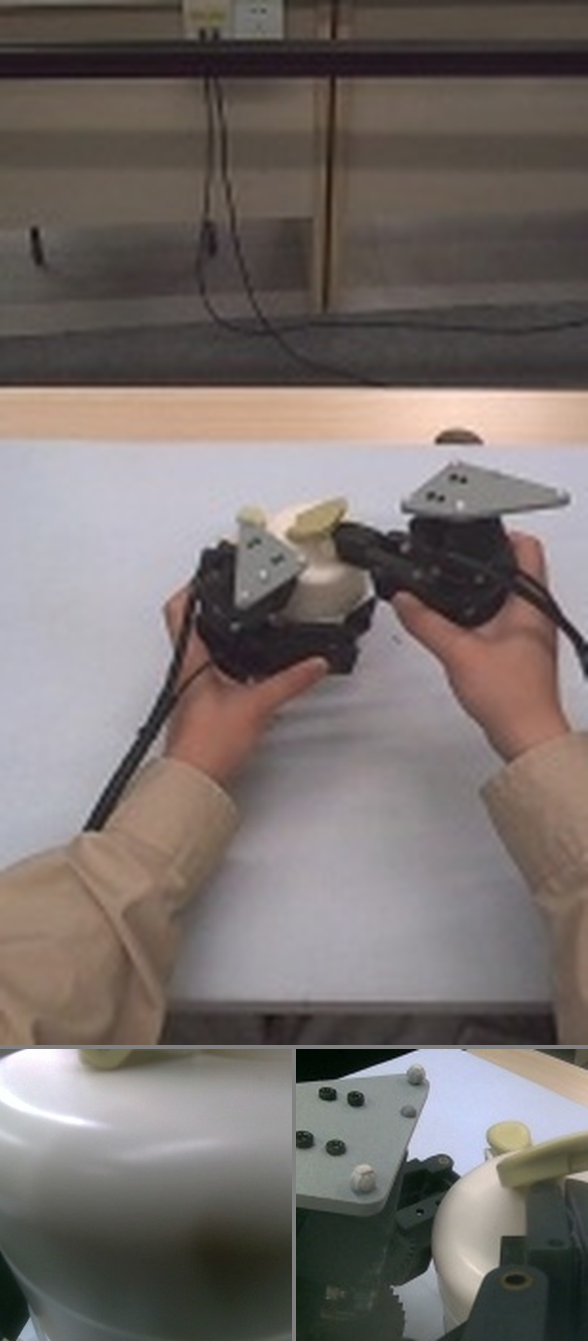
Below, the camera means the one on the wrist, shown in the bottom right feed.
Prompt: Tell me the distance from the viewpoint to pixel (340, 1323).
Response: 12.5 centimetres

Prompt: Work out how far pixel (340, 1323) is from the small knob at (508, 1135).
Response: 9.3 centimetres

Prompt: Which is closer: pixel (506, 1258), the small knob at (508, 1135)?
Response: Pixel (506, 1258)

Prompt: distance from camera to pixel (537, 1259)?
Response: 7.4 centimetres

Prompt: Give me the range from the camera to pixel (577, 1130).
Response: 35.4 centimetres

Prompt: What margin of depth does pixel (541, 1107) have over pixel (403, 1139)?
Response: 28.5 centimetres

Prompt: what is distance between pixel (405, 1145) and pixel (537, 1259)
Response: 4.7 centimetres

Prompt: What depth does the camera see pixel (405, 1145) at?
Response: 10.5 centimetres

